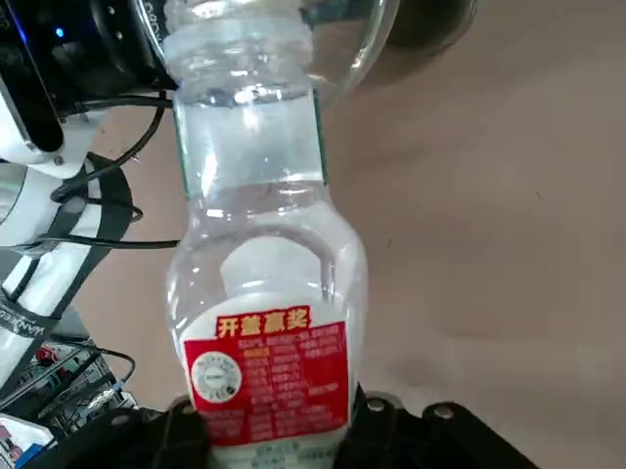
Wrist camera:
the point at (322, 195) depth value: 0.107 m
camera range to the point at (372, 290): 0.625 m
depth at the point at (240, 119): 0.099 m
